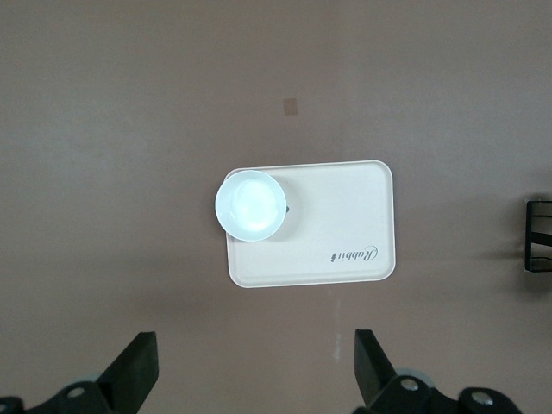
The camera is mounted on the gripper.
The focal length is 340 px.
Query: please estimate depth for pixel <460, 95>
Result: Approx. 0.595 meters
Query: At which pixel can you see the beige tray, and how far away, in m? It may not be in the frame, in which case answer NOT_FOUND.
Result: <345, 216>, 0.612 meters
